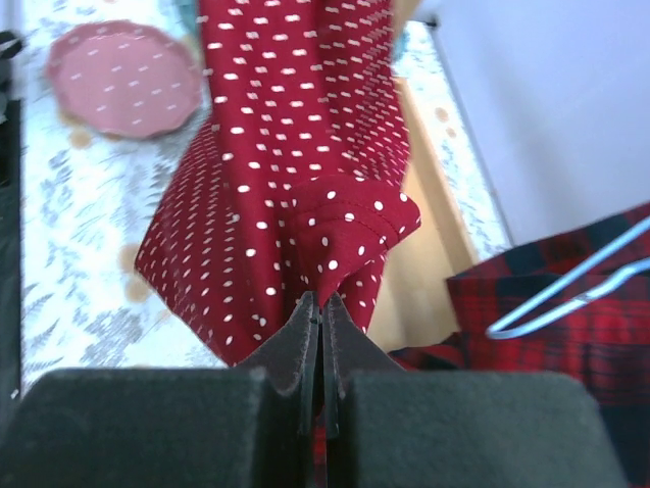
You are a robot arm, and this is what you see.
What's the length of the vector from point (567, 112) to point (513, 50)? (in inches) Answer in a sentence.
=> My estimate is 6.4 in.
What's the camera's distance to point (581, 17)? (in inches) Tell me briefly.
=> Somewhere near 23.7 in.
Which is closer: point (513, 50), point (271, 353)? Tell me briefly.
=> Point (271, 353), it seems.
Please compute the straight-line distance between point (271, 353) and point (581, 17). (in inches) Tell me briefly.
=> 29.4 in or so.
What's the range from the camera to point (145, 138)? (in inches) Answer in a sentence.
=> Point (145, 138) sits about 21.5 in away.
Guess how far point (567, 112) is from the lens. (in inches) Tell me briefly.
=> Roughly 24.9 in from the viewpoint.
Camera distance of point (492, 77)? (in inches) Tell me briefly.
=> 29.6 in from the camera.
Quick one: depth of point (418, 172)? (in inches) Tell me briefly.
=> Roughly 26.6 in from the viewpoint.
